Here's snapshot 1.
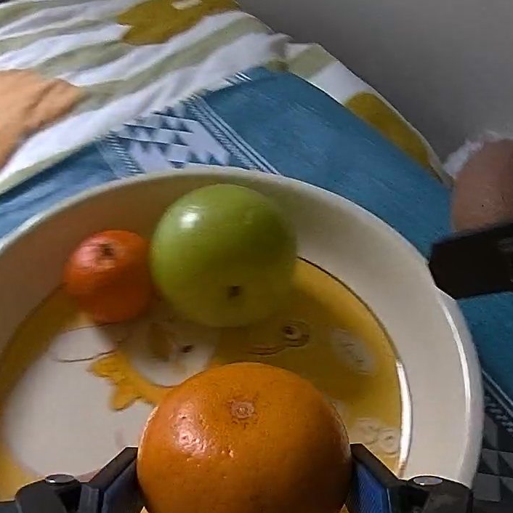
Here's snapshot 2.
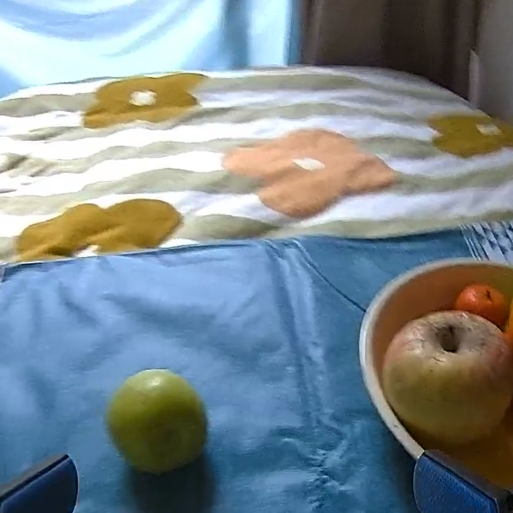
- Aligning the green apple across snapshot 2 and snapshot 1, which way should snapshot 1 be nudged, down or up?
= down
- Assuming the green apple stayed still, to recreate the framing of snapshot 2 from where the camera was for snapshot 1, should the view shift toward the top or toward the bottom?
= toward the top
